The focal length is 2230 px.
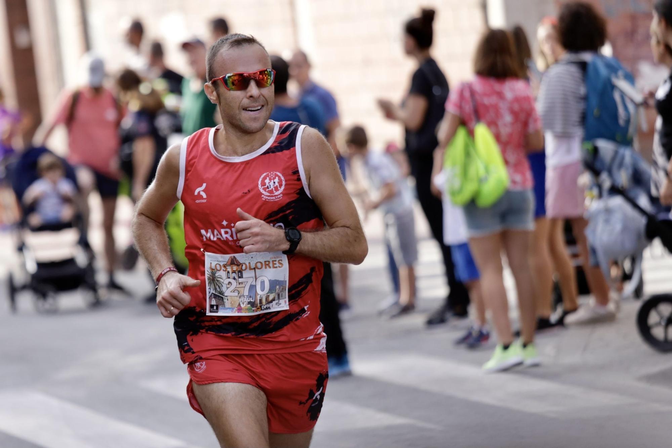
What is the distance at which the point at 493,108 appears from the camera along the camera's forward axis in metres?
13.5

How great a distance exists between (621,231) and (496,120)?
1250mm

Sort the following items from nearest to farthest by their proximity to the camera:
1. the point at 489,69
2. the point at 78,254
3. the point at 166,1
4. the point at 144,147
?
1. the point at 489,69
2. the point at 144,147
3. the point at 78,254
4. the point at 166,1

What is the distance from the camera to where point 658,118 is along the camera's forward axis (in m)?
12.5

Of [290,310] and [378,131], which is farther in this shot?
[378,131]

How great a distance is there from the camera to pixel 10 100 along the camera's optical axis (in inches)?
2052

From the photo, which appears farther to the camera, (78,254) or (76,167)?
(78,254)

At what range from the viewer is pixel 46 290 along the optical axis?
72.9ft

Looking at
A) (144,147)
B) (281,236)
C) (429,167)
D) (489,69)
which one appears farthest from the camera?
(144,147)

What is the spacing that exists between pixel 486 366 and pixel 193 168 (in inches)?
244

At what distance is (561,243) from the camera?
15.8m

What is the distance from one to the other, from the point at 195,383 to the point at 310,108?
7.08m

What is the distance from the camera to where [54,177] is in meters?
22.5

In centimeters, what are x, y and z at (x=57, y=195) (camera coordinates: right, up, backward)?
(-281, 29, -2245)

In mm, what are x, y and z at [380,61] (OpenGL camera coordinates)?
(646, 2369, -32562)

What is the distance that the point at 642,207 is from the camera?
1390 cm

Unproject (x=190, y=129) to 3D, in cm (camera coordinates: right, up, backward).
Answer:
(-110, 71, -1680)

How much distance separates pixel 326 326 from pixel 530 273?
4.39 ft

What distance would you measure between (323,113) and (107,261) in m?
8.62

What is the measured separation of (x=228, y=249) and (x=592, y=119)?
738 cm

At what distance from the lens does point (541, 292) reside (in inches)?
603

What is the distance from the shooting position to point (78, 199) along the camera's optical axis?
23.2m

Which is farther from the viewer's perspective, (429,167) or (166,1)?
(166,1)
